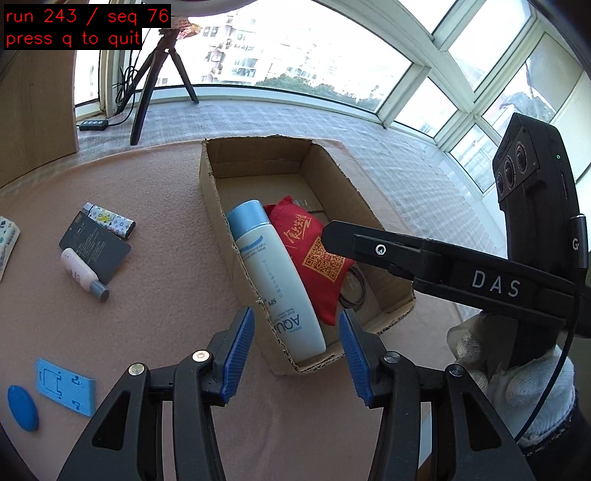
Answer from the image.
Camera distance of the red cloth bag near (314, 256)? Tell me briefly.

20.7 cm, roughly.

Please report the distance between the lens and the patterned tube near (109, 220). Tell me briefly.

I'd estimate 18.4 cm.

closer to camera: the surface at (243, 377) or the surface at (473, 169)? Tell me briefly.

The surface at (243, 377) is the nearer one.

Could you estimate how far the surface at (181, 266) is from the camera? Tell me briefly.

Close to 20.8 cm.

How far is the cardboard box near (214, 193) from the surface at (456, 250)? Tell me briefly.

Roughly 18.7 cm in a straight line.

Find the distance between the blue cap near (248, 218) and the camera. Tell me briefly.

Its depth is about 19.6 cm.

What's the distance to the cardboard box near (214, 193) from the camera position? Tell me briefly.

Roughly 19.0 cm from the viewpoint.

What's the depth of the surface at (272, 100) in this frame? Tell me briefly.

The camera is 48.6 cm from the surface at (272, 100).

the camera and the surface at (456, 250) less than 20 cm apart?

yes

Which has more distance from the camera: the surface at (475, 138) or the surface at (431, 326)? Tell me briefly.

Looks like the surface at (475, 138).

